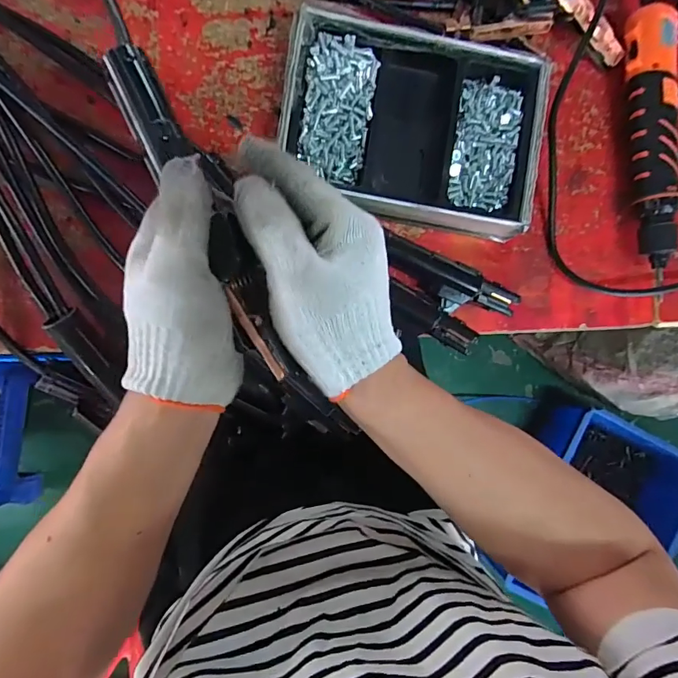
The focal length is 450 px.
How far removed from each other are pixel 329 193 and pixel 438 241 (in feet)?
0.66

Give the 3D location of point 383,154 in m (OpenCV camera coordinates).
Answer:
(0.041, -0.168, 0.416)

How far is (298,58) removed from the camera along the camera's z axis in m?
0.38

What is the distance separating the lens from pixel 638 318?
1.483ft

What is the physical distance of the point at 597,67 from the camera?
0.44 meters

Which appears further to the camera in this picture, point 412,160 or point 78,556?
point 412,160

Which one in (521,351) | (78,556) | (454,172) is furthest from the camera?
(521,351)

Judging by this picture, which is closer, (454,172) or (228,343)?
(228,343)

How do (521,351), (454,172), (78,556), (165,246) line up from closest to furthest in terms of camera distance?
(165,246)
(78,556)
(454,172)
(521,351)

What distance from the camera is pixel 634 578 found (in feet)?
0.92

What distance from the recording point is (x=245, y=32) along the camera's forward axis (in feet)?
1.38

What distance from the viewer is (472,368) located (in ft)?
4.08

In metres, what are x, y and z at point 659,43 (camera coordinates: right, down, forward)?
(0.287, -0.264, 0.407)

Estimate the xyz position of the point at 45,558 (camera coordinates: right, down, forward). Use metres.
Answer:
(-0.170, 0.128, 0.262)

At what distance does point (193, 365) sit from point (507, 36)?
398 millimetres

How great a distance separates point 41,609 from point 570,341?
1111 mm

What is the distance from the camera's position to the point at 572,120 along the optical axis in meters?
0.44

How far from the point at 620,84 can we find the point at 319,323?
40.5cm

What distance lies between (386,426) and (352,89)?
0.29 meters

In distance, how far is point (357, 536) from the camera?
0.35 metres

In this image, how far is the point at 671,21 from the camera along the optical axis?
1.350 ft

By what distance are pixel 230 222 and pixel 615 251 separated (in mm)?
371

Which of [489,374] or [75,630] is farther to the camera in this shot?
[489,374]
